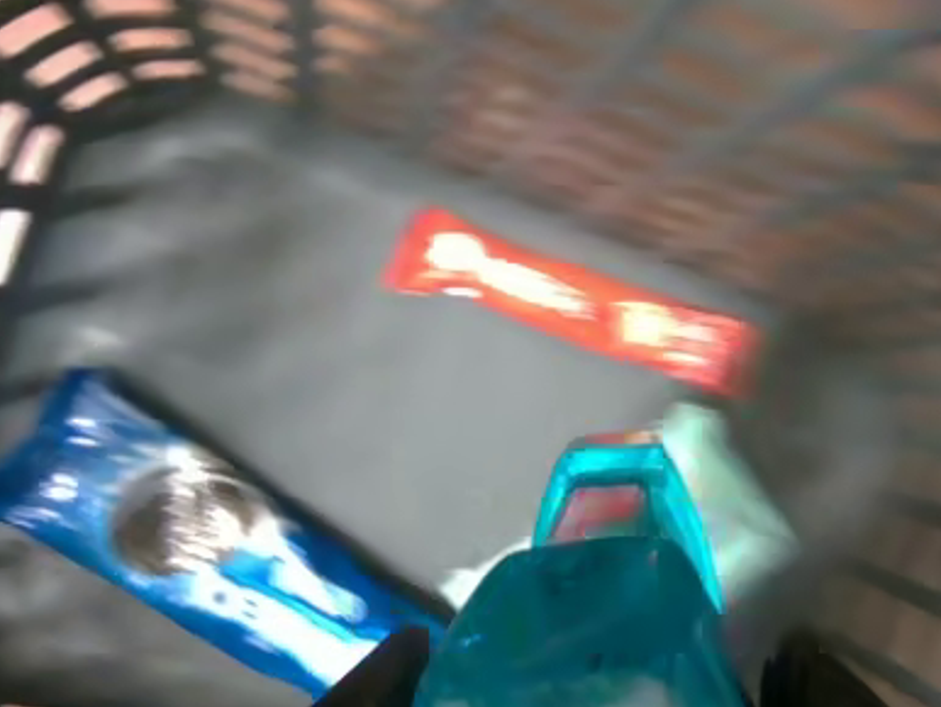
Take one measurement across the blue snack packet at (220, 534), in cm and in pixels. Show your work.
Physical size ~ 5.5 cm
Endpoints: (166, 613), (254, 485)
Size in the image = sqrt((254 - 166)**2 + (613 - 485)**2) = 155 px
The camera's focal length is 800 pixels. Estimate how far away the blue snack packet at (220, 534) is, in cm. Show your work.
Distance from the camera = focal length * physical size / size in the image = 800 * 5.5 / 155 = 28.4 cm
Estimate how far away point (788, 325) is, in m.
0.363
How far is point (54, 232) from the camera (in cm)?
27.5
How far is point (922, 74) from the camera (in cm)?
15.2
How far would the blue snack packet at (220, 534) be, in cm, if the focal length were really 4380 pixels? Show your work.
Distance from the camera = focal length * physical size / size in the image = 4380 * 5.5 / 155 = 155.4 cm
